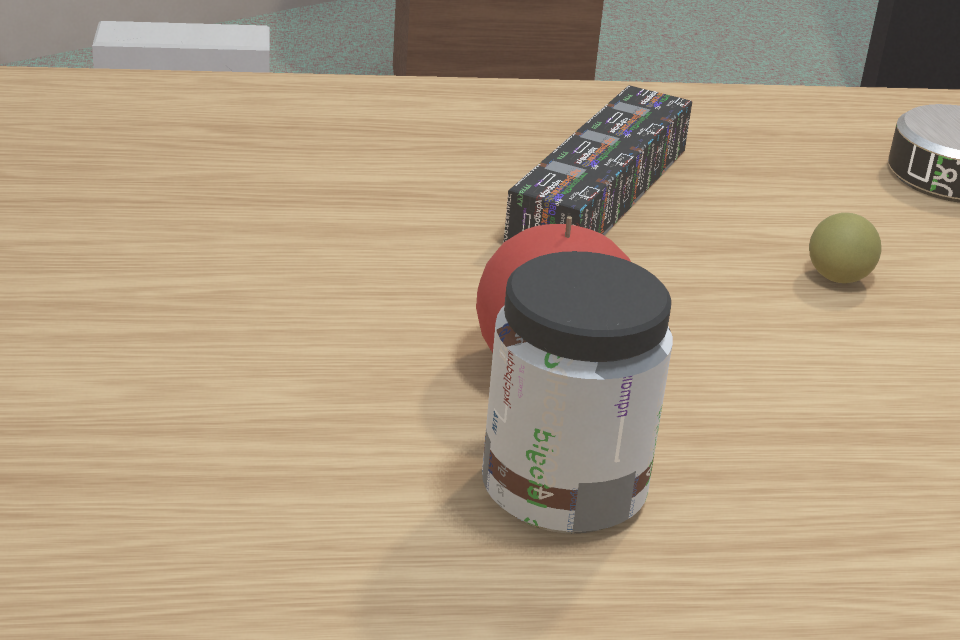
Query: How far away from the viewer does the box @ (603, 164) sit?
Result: Approx. 0.889 meters
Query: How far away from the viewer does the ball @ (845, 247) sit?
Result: Approx. 0.838 meters
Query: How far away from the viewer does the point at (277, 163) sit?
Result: Approx. 0.942 meters
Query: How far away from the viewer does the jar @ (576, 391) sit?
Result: Approx. 0.609 meters
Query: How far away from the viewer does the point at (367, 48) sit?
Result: Approx. 3.208 meters
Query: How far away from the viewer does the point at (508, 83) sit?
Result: Approx. 1.080 meters
